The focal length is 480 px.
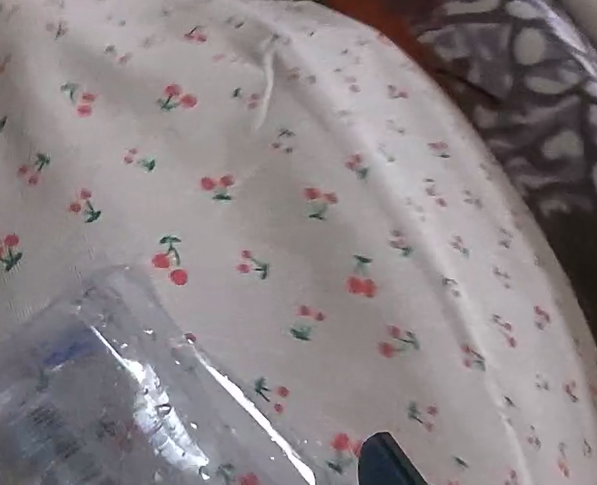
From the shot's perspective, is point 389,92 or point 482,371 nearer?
point 482,371

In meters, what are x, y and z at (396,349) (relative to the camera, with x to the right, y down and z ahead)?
(0.039, 0.040, 0.180)

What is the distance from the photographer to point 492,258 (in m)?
0.243

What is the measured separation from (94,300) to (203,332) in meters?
0.037

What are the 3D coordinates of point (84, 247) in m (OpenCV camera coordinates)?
(-0.069, 0.001, 0.144)

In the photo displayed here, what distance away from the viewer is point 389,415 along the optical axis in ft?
0.545

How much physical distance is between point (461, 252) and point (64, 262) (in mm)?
180

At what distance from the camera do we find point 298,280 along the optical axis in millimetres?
179

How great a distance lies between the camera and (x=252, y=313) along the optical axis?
0.165 metres

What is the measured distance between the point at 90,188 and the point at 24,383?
0.072 meters

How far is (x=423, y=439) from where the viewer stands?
16.6 cm

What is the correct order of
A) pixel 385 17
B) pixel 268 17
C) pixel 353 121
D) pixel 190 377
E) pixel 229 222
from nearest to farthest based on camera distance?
pixel 190 377, pixel 229 222, pixel 353 121, pixel 268 17, pixel 385 17

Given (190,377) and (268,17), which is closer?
(190,377)

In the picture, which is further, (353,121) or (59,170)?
(353,121)

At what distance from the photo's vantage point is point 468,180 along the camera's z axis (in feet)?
0.896

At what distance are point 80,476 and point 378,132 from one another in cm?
21.2

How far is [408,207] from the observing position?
0.731 ft

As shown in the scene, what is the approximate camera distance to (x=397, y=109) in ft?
0.905

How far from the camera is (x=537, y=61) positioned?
0.346 metres

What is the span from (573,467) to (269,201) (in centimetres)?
21.1

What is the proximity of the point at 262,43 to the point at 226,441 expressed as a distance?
0.666ft

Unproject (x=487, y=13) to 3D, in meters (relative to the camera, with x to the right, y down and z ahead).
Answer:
(0.179, -0.205, 0.371)

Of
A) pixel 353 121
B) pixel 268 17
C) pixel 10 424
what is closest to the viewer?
pixel 10 424
